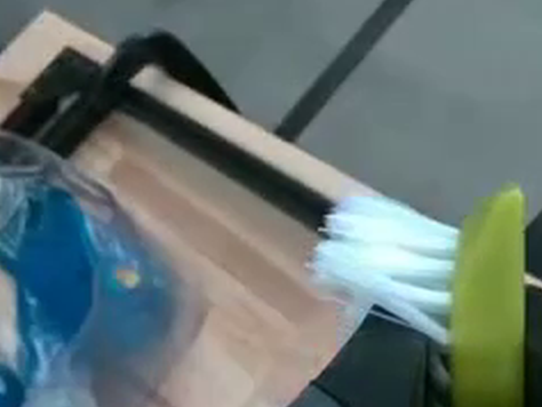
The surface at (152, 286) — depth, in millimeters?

470 mm

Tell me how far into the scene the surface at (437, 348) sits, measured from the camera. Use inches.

3.5 in

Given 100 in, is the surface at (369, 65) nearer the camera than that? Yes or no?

yes

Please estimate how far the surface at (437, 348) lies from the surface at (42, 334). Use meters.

0.387 m

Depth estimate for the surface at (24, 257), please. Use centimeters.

41.3 cm

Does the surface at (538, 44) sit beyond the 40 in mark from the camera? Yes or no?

yes

